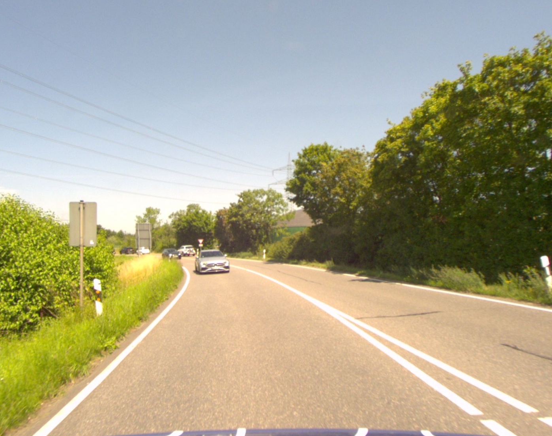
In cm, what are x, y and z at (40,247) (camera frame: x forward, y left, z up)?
(875, 613, -75)

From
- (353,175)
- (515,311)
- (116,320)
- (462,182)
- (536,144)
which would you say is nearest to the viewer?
(116,320)

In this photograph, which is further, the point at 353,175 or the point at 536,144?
the point at 353,175

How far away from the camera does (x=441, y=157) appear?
50.0ft

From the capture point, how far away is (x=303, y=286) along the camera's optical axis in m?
13.7

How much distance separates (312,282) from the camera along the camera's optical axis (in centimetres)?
1515

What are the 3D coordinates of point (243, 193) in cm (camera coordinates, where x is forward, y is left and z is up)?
(4426, 414, 288)

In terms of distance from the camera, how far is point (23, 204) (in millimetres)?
9652

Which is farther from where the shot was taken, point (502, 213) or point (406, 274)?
point (406, 274)

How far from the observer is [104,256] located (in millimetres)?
12227

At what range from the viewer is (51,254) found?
8.60 meters

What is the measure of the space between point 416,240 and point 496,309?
8.00 m

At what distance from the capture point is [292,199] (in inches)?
1141

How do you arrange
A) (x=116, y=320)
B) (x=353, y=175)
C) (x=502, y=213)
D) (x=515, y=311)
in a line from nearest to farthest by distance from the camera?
(x=116, y=320) < (x=515, y=311) < (x=502, y=213) < (x=353, y=175)

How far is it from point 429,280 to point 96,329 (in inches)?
388

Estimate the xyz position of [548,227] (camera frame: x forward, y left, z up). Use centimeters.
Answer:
(1076, -749, -31)

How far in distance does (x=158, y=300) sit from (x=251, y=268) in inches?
592

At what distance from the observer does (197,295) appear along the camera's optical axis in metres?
12.3

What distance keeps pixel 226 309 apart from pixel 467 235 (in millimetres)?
9260

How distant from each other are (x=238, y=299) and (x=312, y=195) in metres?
16.4

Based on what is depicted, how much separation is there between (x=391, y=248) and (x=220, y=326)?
1307 cm

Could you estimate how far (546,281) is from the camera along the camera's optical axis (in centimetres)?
824

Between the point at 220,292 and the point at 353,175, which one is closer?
the point at 220,292
